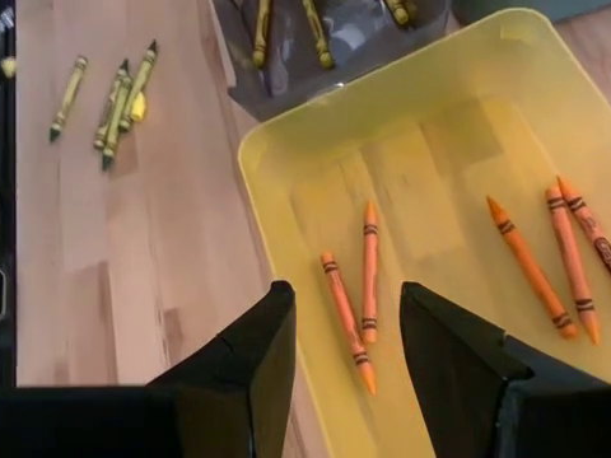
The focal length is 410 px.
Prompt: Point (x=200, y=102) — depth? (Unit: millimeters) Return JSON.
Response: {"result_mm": 357}

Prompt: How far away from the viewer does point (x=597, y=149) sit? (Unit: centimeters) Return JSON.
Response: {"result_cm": 24.9}

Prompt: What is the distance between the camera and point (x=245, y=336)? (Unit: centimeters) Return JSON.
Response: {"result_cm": 7.2}

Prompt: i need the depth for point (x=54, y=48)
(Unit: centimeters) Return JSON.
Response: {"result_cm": 43.6}

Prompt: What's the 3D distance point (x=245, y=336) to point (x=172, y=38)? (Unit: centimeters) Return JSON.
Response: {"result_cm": 39.0}

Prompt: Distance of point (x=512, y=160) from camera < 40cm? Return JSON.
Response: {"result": true}

